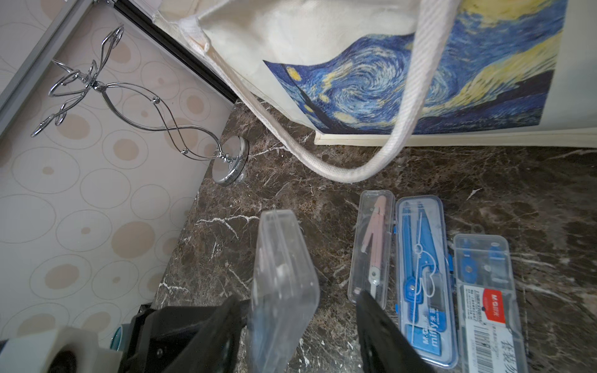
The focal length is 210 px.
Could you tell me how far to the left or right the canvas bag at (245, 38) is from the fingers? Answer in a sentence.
That's 4.9 centimetres to the left.
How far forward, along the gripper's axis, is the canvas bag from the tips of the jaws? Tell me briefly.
Roughly 16.5 centimetres.
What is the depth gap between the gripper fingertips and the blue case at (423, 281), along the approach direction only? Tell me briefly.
The blue case at (423, 281): 9.4 centimetres.
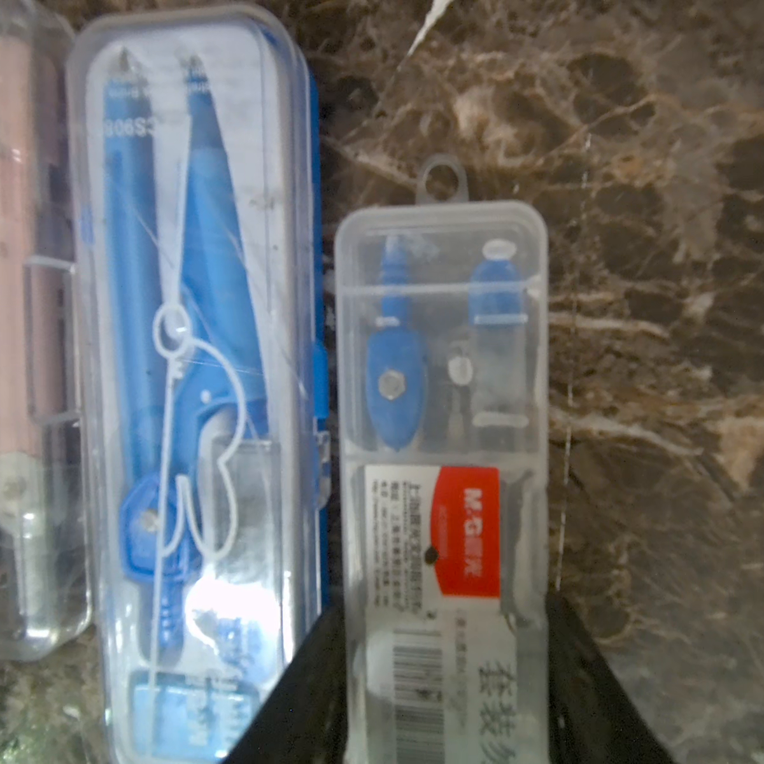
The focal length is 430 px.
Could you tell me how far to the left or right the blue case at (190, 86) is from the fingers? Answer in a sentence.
That's 5.3 centimetres to the left.
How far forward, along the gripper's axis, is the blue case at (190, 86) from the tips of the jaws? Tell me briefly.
Roughly 3.9 centimetres.
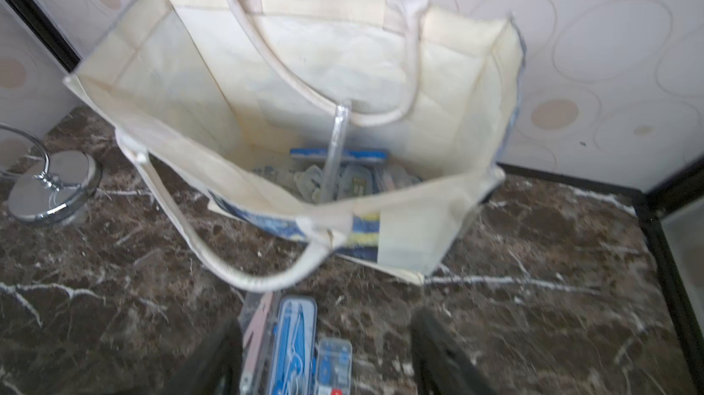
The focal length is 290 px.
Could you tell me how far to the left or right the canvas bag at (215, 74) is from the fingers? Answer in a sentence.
That's 15.2 centimetres to the left.
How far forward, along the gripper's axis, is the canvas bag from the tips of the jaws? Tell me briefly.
Roughly 33.9 centimetres.
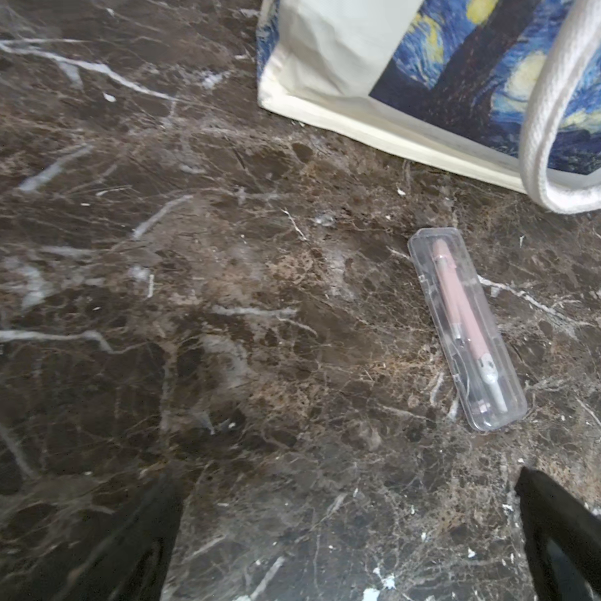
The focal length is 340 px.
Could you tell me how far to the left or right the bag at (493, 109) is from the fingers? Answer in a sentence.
That's 9.6 centimetres to the right.
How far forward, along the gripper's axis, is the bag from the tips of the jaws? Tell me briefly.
Roughly 18.8 centimetres.
